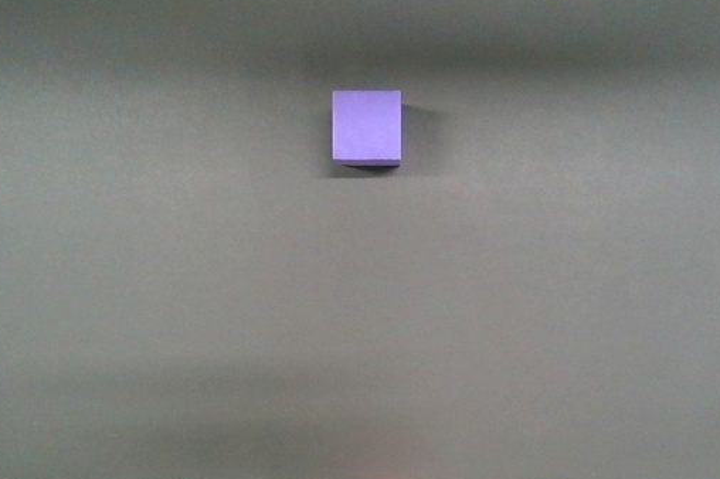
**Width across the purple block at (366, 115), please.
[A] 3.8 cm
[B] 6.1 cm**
[B]

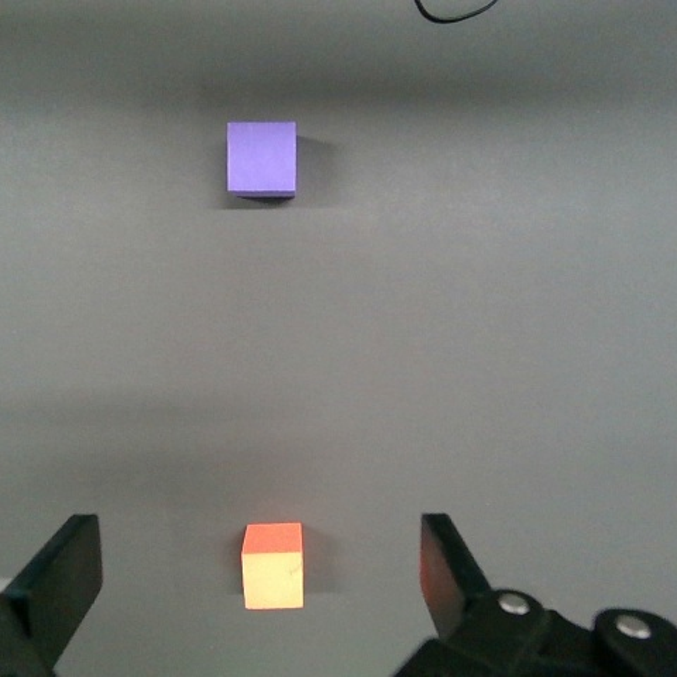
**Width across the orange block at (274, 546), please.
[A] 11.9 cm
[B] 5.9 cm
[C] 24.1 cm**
[B]

